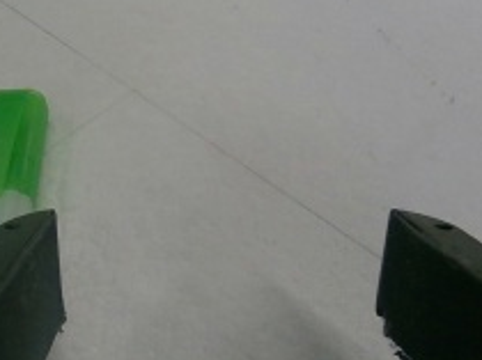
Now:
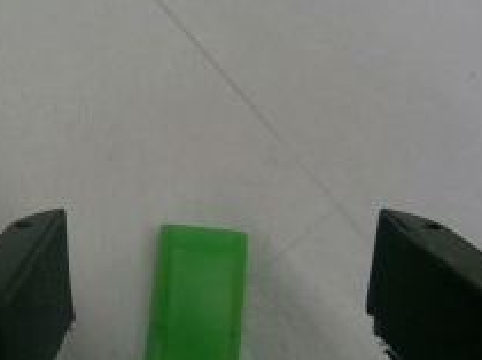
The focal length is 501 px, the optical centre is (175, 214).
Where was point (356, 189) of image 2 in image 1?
[147, 78]
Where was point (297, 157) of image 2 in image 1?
[96, 65]
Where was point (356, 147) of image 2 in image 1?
[145, 54]
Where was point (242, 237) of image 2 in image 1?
[38, 96]
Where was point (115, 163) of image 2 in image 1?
out of view
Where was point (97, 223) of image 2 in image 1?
out of view
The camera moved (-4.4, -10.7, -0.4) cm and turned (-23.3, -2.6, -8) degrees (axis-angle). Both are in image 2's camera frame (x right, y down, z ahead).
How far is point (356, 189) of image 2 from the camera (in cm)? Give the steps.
Same point in image 1: (147, 78)
Lens distortion: small
With the camera's turn undone = (147, 78) rotated by (23.3, 2.6, 8) degrees = (206, -185)
Parallax in y = -185 − 189 = -374 px
Pixels from centre = -185 − 214 = -399 px
Depth = (focal length × move down − pixels from centre × move ahead) ÷ parallax = (501 × (-10.7) − (-399) × (-0.4)) ÷ (-374) = (-5360.7 − 159.6) ÷ (-374) = -5520.3 ÷ (-374) = 14.8 cm
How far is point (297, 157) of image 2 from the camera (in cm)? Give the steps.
Same point in image 1: (96, 65)
Lens distortion: small
With the camera's turn undone = (96, 65) rotated by (23.3, 2.6, 8) degrees = (146, -213)
Parallax in y = -213 − 157 = -370 px
Pixels from centre = -213 − 214 = -427 px
Depth = (focal length × move down − pixels from centre × move ahead) ÷ parallax = (501 × (-10.7) − (-427) × (-0.4)) ÷ (-370) = (-5360.7 − 170.8) ÷ (-370) = -5531.5 ÷ (-370) = 14.9 cm
